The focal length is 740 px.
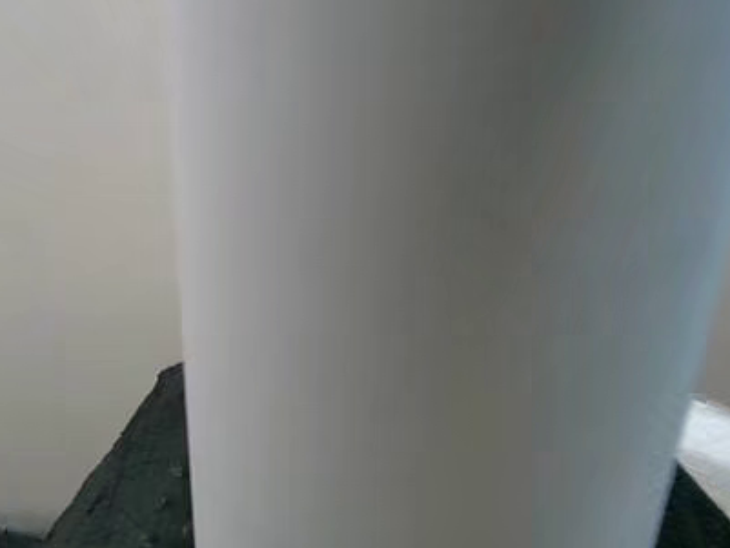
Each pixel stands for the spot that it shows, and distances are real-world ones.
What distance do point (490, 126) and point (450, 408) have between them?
0.068 ft

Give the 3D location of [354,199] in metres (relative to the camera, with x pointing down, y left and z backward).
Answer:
(-0.005, 0.001, -0.052)

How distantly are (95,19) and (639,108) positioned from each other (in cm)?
41.7

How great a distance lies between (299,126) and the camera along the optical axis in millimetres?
52

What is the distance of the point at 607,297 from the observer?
0.183ft

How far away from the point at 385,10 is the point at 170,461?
0.043 m

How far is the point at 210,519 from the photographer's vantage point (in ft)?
0.196

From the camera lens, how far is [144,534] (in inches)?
2.37

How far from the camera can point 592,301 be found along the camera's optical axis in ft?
0.182

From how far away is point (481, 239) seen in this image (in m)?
0.052

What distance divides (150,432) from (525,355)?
0.037 m

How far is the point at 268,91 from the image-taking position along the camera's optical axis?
53 mm

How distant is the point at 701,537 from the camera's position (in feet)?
0.225

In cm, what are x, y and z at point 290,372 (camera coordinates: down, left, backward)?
(0.8, 0.6, -5.8)

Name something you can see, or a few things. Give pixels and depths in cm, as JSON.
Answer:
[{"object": "leg", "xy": [445, 326], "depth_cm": 5.4}]
